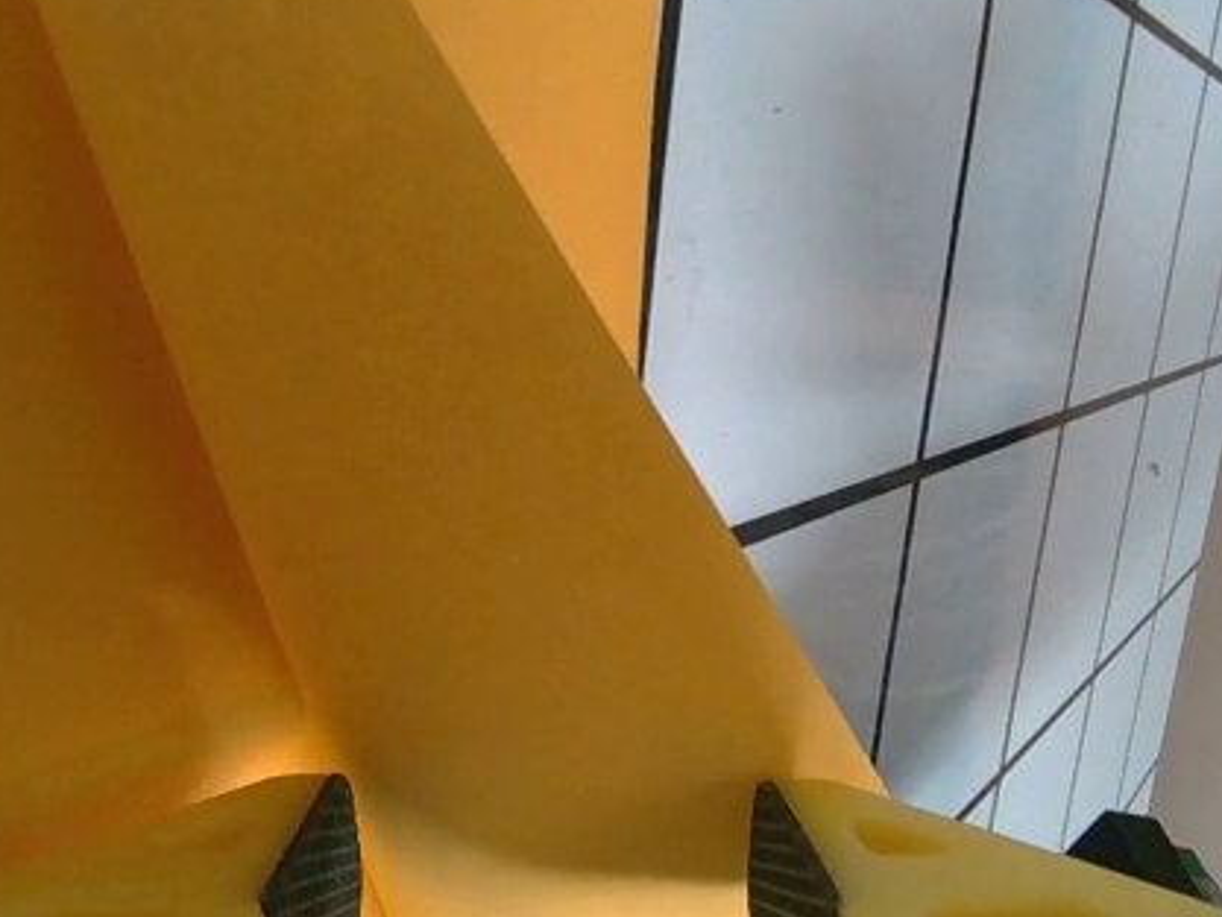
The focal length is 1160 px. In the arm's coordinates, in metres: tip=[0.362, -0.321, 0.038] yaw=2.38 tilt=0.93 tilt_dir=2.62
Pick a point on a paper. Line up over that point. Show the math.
Paper: pixel (400, 461)
Going straight down, the gripper lands at: (554, 830)
Offset right in the image ≈ -0.010 m
Offset up in the image ≈ 0.033 m
Image right, in the arm's axes = (cos(yaw), sin(yaw)) = (cos(2.38), sin(2.38)) = (-0.724, 0.690)
Image up, in the arm's axes = (-sin(yaw), cos(yaw)) = (-0.690, -0.724)
Move = offset right × image right + offset up × image up = -0.010 × (-0.724, 0.690) + 0.033 × (-0.690, -0.724) = (-0.016, -0.031) m
Goal = tip + move = (0.362, -0.321) + (-0.016, -0.031) = (0.346, -0.352) m
Length of the move = √((-0.016)² + (-0.031)²) = 0.035 m
Lined up already (within 0.02 m)? 0.035 ≥ 0.02, so no
